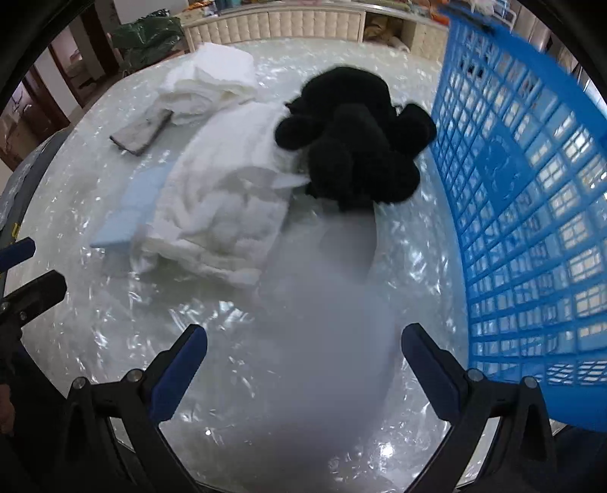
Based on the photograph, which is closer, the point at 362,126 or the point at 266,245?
the point at 362,126

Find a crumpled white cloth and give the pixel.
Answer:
(224, 200)

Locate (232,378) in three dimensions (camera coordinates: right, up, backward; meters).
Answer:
(-0.036, -0.059, -0.100)

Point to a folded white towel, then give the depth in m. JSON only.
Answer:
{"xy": [213, 83], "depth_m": 0.141}

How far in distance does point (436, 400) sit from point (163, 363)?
0.331 feet

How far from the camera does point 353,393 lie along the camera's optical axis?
0.314ft

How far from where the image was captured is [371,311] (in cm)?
10.9

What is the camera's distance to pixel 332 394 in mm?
96

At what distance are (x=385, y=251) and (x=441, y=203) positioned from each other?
0.186 feet

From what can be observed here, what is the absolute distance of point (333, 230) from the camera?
0.125 meters

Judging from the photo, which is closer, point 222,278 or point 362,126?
point 362,126

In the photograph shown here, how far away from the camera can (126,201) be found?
141 millimetres

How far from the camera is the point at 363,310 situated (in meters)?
0.110

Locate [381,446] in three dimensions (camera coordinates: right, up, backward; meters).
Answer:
(0.038, -0.095, -0.084)

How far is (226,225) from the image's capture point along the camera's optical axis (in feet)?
0.396

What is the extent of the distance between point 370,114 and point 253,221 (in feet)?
0.280

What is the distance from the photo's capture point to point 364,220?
0.416 feet

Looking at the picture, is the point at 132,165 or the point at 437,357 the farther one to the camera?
the point at 132,165

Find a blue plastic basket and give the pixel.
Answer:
(531, 209)

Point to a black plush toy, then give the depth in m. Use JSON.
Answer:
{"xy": [352, 140], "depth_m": 0.094}

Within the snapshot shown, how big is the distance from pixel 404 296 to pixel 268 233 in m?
0.079
